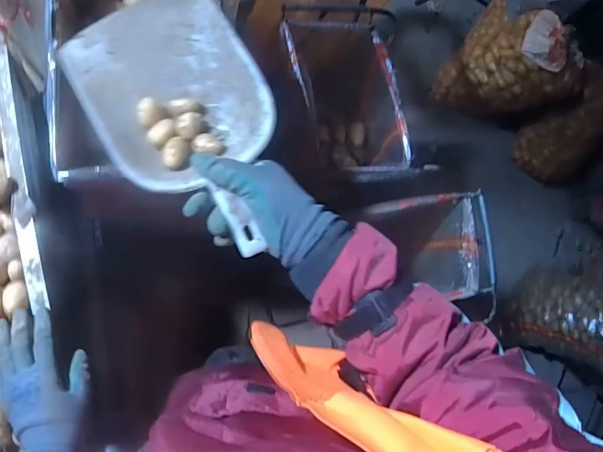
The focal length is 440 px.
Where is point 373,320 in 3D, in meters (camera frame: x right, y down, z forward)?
(0.069, 0.081, 0.392)

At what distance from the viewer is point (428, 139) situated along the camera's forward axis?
1.510 metres

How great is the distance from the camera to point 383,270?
1.275 ft

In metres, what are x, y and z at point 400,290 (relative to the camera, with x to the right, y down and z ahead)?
(0.095, 0.056, 0.401)

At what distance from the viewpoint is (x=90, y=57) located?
1.524 feet

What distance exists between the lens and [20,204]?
45.9 cm

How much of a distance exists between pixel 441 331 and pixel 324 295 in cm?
11.2

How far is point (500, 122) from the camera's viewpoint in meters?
1.584

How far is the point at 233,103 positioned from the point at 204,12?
0.121 m

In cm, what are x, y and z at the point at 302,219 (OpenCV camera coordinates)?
(0.1, -0.6, 40.5)

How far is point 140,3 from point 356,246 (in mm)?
373

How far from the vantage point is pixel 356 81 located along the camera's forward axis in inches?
40.45

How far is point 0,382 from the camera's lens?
374 mm

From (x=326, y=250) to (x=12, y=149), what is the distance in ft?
1.338

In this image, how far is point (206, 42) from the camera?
48.4cm

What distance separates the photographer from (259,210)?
413 mm
